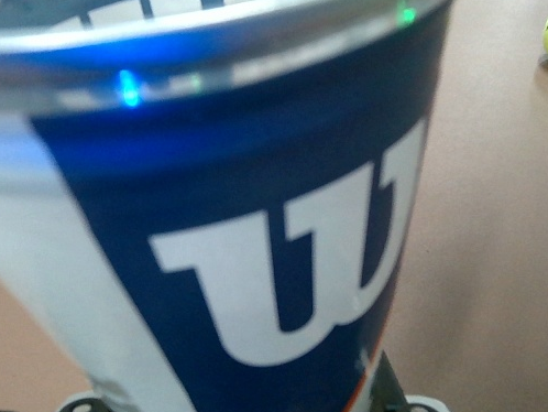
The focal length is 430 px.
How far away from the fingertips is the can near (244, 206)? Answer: 11.9 cm
